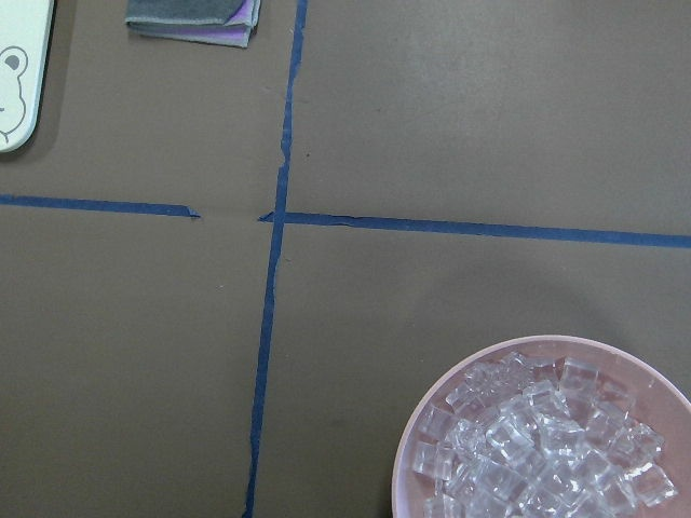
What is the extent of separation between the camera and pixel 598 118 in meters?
0.42

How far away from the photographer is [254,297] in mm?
440

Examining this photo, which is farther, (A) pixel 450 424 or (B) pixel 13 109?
(B) pixel 13 109

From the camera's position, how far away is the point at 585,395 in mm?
350

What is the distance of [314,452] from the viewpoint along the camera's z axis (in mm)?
419

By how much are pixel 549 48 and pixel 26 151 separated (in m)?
0.49

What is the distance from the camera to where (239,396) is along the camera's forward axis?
43.2 centimetres

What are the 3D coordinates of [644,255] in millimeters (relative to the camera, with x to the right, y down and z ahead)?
(242, -2, 406)

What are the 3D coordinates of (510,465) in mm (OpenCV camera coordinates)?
(112, 143, 342)

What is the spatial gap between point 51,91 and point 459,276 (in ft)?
1.40

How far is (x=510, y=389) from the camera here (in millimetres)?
359

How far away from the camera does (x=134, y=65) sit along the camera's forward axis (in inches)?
18.80

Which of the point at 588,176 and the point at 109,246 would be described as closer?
the point at 588,176

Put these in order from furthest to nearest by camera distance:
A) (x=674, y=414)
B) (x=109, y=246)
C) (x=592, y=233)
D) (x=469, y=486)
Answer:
(x=109, y=246) → (x=592, y=233) → (x=469, y=486) → (x=674, y=414)

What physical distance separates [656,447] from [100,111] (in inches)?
21.23

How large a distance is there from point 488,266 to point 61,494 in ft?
1.39

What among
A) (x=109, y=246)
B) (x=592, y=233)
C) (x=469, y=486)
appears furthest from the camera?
(x=109, y=246)

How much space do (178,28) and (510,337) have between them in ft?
1.35

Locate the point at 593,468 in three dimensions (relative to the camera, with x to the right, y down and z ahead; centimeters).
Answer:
(16.5, 14.2, 33.4)

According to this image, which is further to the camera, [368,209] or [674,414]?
[368,209]

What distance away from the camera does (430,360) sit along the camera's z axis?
0.42 metres

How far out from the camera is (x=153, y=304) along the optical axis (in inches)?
17.69

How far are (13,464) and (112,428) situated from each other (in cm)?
10.1
